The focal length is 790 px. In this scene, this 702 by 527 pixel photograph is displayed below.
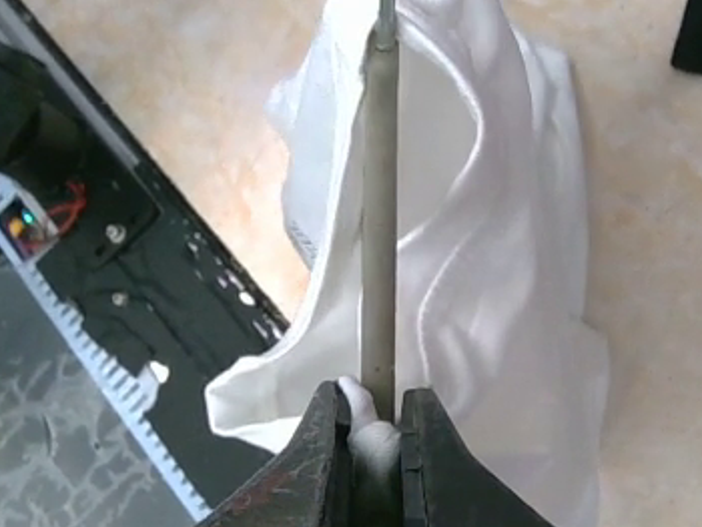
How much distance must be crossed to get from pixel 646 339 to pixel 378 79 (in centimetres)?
36.3

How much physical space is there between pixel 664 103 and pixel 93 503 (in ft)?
1.566

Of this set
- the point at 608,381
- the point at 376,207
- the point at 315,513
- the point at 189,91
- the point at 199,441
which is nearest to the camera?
the point at 315,513

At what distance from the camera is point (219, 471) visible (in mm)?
538

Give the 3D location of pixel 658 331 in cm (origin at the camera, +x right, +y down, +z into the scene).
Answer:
(19.0, 4.2, 47.2)

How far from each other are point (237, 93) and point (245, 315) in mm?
173

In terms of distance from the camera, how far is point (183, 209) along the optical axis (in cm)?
59.8

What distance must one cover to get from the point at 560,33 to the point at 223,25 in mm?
261

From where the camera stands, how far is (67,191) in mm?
617

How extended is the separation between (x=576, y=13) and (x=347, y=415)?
48.5 centimetres

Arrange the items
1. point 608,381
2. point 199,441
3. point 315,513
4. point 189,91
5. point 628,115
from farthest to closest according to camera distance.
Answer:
point 189,91, point 199,441, point 628,115, point 608,381, point 315,513

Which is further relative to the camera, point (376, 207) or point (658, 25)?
point (658, 25)

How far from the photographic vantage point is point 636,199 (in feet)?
1.622

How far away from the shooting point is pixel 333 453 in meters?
0.104

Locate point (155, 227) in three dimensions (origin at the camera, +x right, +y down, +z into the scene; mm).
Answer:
(-145, -27, 599)

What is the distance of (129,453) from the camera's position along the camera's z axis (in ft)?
1.839

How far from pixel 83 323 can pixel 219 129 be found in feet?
0.582

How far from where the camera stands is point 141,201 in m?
0.603

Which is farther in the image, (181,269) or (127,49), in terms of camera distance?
(127,49)

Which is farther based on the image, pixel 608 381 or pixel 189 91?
pixel 189 91

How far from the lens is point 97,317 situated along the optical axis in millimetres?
595

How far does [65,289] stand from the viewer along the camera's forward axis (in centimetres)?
60.9

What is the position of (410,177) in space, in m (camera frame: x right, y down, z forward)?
(0.014, -0.020, 0.179)
